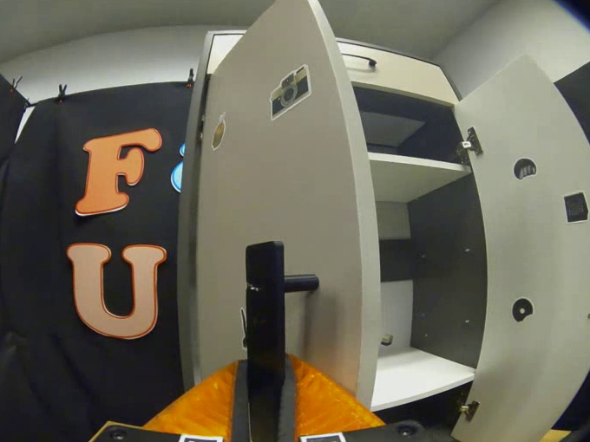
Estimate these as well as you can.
Input: 1000 millimetres: is the spot at [26, 249] farther than that from the camera? (yes/no)
Output: No.
Input: Which of these two is further from the camera: the spot at [480, 119], the spot at [279, 371]?
Output: spot at [480, 119]
Input: distance camera the spot at [172, 74]
Give it in millimeters. Just the number.
Output: 781
Input: Estimate how far from the lens the spot at [134, 143] is. Give it in millimeters. Just the number.
Output: 627
